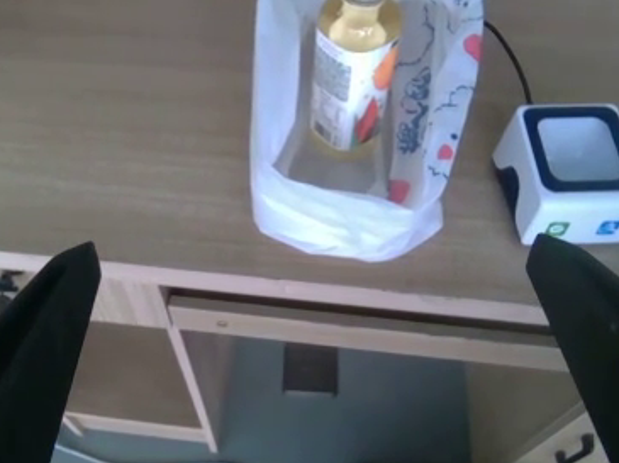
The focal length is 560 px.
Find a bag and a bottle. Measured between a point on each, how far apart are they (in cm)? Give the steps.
Bag: pixel (336, 223), depth: about 40.3 cm
Bottle: pixel (358, 24), depth: about 41.8 cm
Difference across the image: about 15.2 cm
Depth difference = 41.8 - 40.3 = 1.5 cm
Total distance = sqrt(difference across the image^2 + depth difference^2) = sqrt(15.2^2 + 1.5^2) = 15.3 cm
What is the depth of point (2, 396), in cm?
8.7
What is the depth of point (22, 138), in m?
0.541
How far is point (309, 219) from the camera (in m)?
0.408
